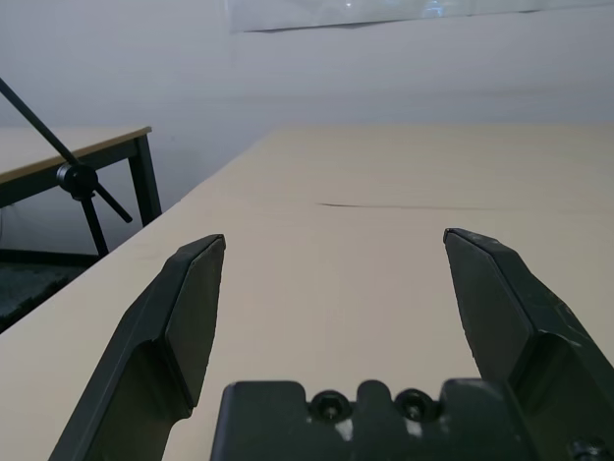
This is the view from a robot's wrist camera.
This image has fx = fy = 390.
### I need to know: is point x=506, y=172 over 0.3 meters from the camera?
yes

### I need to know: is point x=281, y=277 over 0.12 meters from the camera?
yes

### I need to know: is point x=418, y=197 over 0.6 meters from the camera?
no

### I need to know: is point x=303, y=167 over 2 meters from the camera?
no

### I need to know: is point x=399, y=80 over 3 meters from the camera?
no

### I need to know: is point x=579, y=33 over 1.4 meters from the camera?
no

